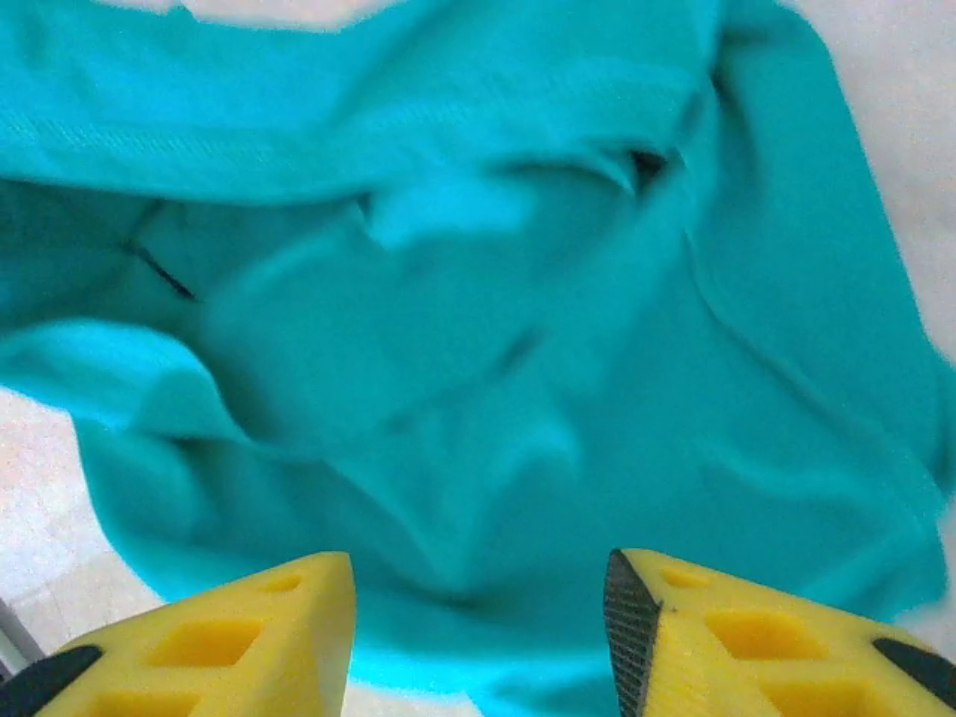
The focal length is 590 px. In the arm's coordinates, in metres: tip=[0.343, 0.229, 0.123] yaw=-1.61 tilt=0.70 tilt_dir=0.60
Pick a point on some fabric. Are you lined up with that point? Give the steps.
Fabric: pixel (475, 298)
Where the gripper would land if it went straight down: (610, 505)
Offset right in the picture ≈ -0.041 m
Offset up in the picture ≈ 0.063 m
Picture right, in the arm's axes = (cos(yaw), sin(yaw)) = (cos(-1.61), sin(-1.61)) = (-0.039, -0.999)
Picture up, in the arm's axes = (-sin(yaw), cos(yaw)) = (0.999, -0.039)
Move = offset right × picture right + offset up × picture up = -0.041 × (-0.039, -0.999) + 0.063 × (0.999, -0.039) = (0.065, 0.039) m
New position = tip + move = (0.343, 0.229) + (0.065, 0.039) = (0.408, 0.268) m
Length of the move = √(0.065² + 0.039²) = 0.076 m
Lined up (within 0.02 m)? 0.076 ≥ 0.02, so no
